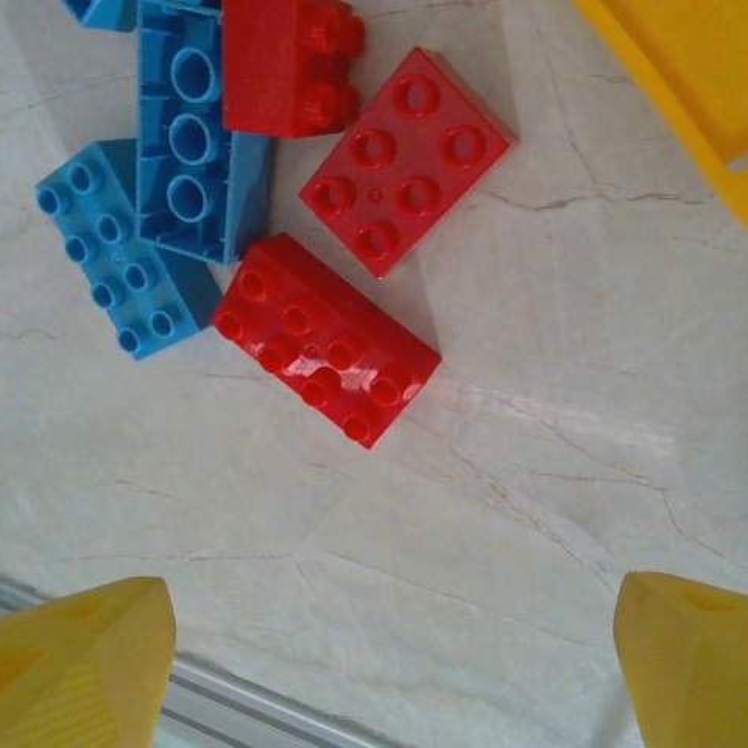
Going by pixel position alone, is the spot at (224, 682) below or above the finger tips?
below
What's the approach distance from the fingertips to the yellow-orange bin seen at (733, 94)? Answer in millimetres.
51 millimetres
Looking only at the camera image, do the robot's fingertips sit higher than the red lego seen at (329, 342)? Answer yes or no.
no
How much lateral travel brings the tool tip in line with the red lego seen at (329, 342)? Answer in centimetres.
1.7 centimetres left
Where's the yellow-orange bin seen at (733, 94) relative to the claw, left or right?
right
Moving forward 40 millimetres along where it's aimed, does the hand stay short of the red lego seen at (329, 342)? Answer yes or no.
yes
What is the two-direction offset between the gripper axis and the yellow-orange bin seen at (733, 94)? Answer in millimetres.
60 millimetres right; 70 millimetres up
